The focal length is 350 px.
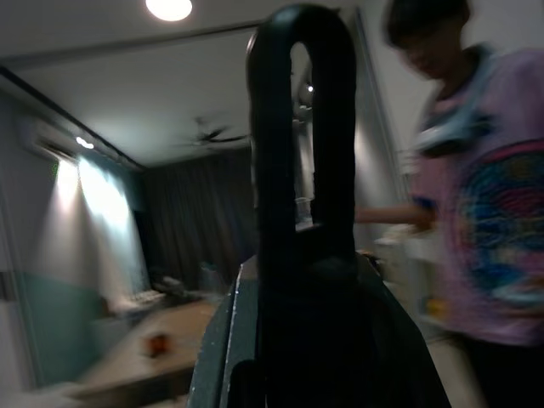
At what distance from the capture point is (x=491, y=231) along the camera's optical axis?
0.803m

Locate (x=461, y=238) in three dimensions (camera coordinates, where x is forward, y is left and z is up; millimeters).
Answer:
(864, -481, -99)

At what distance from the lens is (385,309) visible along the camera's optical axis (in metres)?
0.076

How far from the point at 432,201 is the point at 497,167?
21.9 centimetres

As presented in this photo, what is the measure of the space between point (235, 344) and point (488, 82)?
3.171ft

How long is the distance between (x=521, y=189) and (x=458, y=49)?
371 mm

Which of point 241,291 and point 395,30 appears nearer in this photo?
point 241,291

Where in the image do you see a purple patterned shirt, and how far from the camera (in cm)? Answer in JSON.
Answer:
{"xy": [481, 238], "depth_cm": 82.0}

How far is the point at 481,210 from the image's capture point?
0.819 metres

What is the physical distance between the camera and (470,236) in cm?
84.2

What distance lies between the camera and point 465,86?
33.71 inches

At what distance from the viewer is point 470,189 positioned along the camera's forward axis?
2.758 feet

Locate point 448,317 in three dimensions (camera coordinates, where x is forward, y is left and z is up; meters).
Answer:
(0.926, -0.478, -0.320)

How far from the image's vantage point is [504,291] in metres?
0.775

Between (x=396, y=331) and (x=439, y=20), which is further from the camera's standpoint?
(x=439, y=20)

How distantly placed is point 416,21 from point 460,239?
1.785ft

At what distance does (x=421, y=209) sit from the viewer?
1040mm

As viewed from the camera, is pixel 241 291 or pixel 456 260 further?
pixel 456 260
